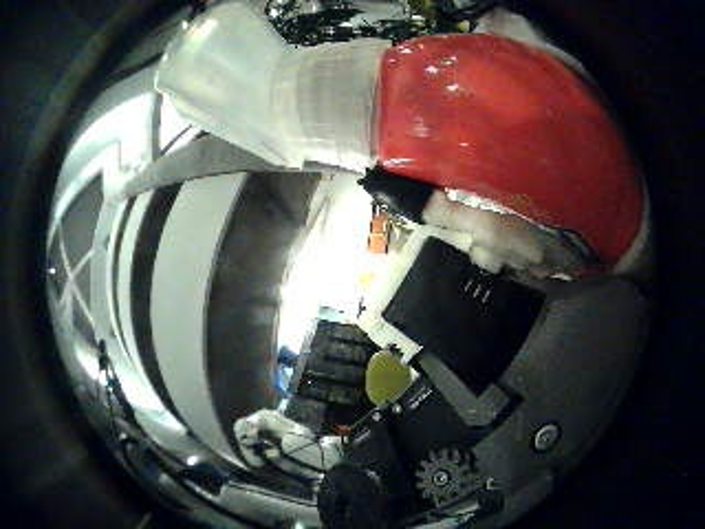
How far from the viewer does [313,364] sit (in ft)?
10.921

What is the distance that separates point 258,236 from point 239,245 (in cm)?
34.9

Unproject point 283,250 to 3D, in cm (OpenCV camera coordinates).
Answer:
(-109.7, -17.6, 260.7)

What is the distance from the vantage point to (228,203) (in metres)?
1.497

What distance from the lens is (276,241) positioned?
2.391 m

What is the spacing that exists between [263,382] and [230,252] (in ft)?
8.058

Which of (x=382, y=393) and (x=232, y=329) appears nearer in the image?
(x=382, y=393)

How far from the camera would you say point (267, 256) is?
2257mm

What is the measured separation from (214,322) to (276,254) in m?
1.313

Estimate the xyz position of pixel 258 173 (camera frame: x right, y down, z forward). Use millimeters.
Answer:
(-1107, -1060, 1719)

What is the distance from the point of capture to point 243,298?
1.885m

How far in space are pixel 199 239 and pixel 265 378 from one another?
260.4cm

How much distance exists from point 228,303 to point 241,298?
0.722 feet

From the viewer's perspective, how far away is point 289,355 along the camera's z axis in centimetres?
361.2

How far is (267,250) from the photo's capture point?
2.220m

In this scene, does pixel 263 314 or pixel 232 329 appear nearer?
pixel 232 329

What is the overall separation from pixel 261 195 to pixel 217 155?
802 millimetres

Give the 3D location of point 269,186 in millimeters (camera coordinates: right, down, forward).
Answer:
(-1069, -988, 1974)

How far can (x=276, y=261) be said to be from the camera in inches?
97.35

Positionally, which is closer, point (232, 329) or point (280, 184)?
point (232, 329)

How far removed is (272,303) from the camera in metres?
2.531
